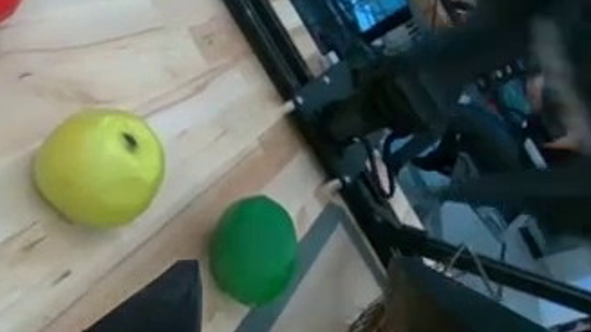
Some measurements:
> depth from camera for pixel [20, 271]
A) 59.6 cm
B) 17.6 cm
C) 32.4 cm
D) 9.6 cm
C
> Depth comparison between pixel [387, 20] and pixel [561, 55]: which is farther?
A) pixel [561, 55]
B) pixel [387, 20]
B
> What's the depth to pixel [505, 202]?
A) 60.3 cm
B) 15.8 cm
C) 117.7 cm
D) 30.9 cm
D
> Guess how far pixel [268, 212] is from the lens.
A) 46.2 cm
B) 24.5 cm
A
> Who is nearer to the camera, pixel [24, 9] or pixel [71, 193]?
A) pixel [24, 9]
B) pixel [71, 193]
B
> Pixel [387, 20] from pixel [20, 271], distance?
A) 302.4 cm
B) 658.2 cm
A
